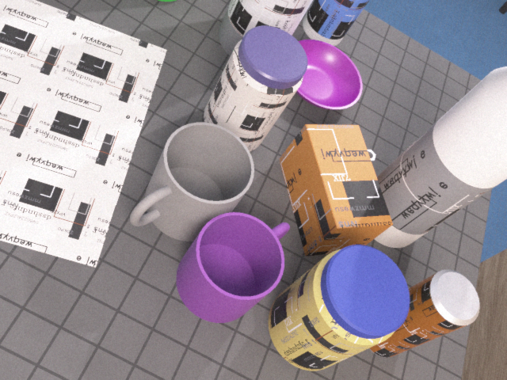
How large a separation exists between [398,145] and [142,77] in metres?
0.347

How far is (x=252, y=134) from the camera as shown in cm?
64.5

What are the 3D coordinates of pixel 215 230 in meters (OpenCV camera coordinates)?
(-0.038, 0.040, 0.577)

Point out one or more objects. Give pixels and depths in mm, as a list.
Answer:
- mug (230, 266): 607 mm
- jar (339, 308): 480 mm

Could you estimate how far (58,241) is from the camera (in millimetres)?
559

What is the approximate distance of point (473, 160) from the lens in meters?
0.545

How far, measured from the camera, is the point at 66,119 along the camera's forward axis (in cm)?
62.3

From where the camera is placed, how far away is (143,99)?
67.1 cm

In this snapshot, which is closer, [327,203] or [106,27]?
[327,203]

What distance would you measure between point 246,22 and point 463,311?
0.408 m

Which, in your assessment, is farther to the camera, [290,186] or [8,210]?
[290,186]

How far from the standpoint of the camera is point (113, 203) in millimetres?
597

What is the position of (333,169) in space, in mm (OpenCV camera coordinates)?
(85, -22, 620)

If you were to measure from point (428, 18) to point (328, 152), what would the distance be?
63.07 inches

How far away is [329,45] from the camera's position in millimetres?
787

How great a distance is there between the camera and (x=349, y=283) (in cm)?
49.5

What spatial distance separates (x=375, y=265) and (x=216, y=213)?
15.5 centimetres

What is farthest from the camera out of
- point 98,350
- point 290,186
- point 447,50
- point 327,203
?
point 447,50
